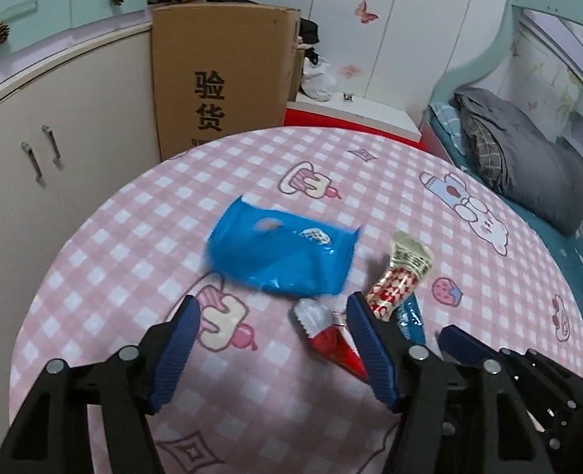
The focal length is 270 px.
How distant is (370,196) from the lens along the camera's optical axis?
0.242 m

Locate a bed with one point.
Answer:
(544, 181)

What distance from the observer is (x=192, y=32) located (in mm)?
607

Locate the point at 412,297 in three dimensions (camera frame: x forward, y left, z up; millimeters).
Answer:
(161, -79, -39)

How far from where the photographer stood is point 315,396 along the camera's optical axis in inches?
4.97

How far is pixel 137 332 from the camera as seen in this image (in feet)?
0.422

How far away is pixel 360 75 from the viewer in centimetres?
127.7

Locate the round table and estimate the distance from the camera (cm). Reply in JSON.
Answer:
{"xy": [102, 270], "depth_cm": 14.7}

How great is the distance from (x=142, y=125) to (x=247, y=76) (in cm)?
41.6

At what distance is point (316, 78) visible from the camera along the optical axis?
3.704ft

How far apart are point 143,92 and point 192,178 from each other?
2.610ft

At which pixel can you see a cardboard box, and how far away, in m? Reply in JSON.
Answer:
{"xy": [221, 75], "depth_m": 0.721}

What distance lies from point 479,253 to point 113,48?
90.9 centimetres

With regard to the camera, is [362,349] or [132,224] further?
[132,224]

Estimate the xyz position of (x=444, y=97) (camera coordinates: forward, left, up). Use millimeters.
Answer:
(1229, -896, 786)

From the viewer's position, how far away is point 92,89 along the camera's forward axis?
1.622 feet

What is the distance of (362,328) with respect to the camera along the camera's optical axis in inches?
3.86

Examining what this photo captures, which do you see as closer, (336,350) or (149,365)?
(149,365)

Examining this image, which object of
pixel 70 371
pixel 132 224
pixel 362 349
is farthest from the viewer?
pixel 132 224

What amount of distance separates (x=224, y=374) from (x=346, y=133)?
0.967 feet
